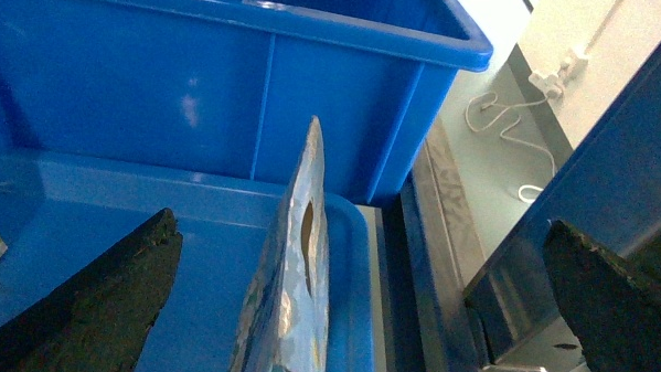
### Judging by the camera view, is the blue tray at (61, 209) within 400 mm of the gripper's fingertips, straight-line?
Yes.

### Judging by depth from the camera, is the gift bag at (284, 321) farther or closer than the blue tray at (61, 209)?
closer

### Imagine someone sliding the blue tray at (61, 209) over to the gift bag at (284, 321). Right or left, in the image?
right

